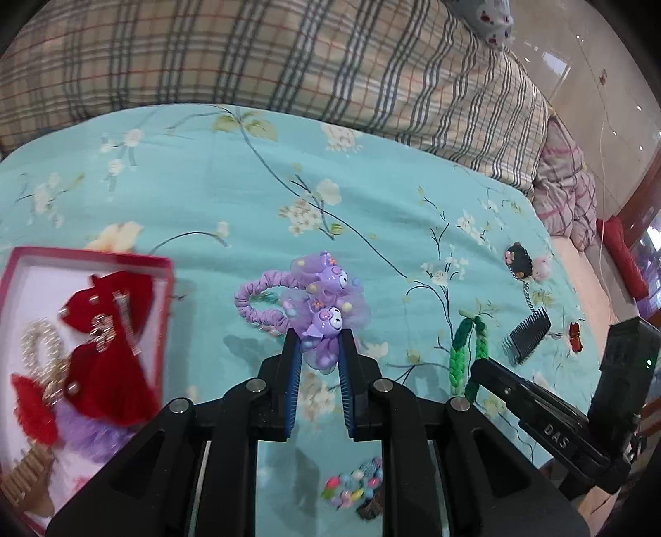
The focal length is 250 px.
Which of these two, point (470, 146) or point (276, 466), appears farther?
point (470, 146)

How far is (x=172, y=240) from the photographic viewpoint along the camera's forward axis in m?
0.204

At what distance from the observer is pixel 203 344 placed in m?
0.178

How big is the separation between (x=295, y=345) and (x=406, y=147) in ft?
1.293

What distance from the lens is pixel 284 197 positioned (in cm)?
25.9

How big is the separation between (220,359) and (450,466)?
172mm

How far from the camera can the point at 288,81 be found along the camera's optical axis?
26.3 centimetres

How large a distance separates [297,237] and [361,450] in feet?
0.684

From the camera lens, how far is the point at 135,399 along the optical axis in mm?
108

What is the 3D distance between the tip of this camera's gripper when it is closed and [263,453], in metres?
0.108

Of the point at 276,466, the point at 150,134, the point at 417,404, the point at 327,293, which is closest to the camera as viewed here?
the point at 417,404

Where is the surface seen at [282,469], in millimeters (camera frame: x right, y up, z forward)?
(-26, -147, 146)

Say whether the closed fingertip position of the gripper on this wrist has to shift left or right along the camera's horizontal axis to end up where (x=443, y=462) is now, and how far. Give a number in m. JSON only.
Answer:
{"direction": "right", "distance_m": 0.035}

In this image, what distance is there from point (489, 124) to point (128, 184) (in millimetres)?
660

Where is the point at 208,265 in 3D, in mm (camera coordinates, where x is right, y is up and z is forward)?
(-97, 5, 211)

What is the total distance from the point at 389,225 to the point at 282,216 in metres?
0.124

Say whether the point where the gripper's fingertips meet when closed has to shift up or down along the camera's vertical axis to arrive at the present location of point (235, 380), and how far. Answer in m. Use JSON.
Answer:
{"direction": "down", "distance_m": 0.048}

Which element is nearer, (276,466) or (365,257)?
(276,466)

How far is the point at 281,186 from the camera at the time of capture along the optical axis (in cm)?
26.1

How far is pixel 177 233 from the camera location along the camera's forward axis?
0.208 meters

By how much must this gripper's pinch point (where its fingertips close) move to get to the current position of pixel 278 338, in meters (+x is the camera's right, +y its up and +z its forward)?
(-0.033, -0.021, 0.074)

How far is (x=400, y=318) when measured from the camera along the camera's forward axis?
0.819 ft

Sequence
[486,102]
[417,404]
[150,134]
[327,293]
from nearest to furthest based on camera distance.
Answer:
[417,404] < [327,293] < [150,134] < [486,102]

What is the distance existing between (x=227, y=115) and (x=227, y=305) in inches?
8.84

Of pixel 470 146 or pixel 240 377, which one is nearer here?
pixel 240 377

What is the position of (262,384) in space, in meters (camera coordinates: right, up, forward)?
(-0.018, -0.036, 0.075)

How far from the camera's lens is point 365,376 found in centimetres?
8.6
